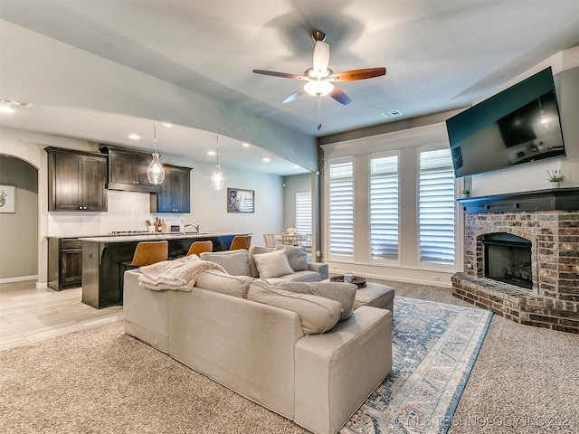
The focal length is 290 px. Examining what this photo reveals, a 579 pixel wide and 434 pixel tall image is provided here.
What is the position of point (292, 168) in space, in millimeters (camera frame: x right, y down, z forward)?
(93, -1426, 8680)

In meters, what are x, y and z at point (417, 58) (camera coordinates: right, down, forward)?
(1.44, -1.78, 3.30)

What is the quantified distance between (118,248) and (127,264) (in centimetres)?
31

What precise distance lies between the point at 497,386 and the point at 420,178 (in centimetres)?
394

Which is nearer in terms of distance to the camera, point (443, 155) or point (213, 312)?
point (213, 312)

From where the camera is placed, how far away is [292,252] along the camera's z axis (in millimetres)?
4391

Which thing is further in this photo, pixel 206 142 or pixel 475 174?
pixel 206 142

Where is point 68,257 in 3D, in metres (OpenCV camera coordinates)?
(-3.93, 0.72, 5.24)

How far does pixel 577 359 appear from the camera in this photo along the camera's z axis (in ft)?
8.36

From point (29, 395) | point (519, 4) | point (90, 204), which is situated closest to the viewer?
point (29, 395)

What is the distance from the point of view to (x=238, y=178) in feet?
28.6

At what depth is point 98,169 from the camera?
5805mm

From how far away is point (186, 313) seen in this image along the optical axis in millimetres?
2396

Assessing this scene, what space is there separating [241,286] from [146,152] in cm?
560

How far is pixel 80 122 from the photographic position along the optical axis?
466cm

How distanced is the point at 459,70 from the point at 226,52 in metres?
2.81

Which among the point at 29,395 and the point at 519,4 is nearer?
the point at 29,395

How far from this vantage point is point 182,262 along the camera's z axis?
2.78 metres

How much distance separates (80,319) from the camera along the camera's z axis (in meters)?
3.65

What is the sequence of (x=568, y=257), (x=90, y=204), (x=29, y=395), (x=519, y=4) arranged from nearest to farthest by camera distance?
(x=29, y=395) < (x=519, y=4) < (x=568, y=257) < (x=90, y=204)

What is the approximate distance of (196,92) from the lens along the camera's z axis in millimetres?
4039

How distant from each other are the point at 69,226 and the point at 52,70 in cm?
378

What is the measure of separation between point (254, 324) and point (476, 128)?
4.18 meters
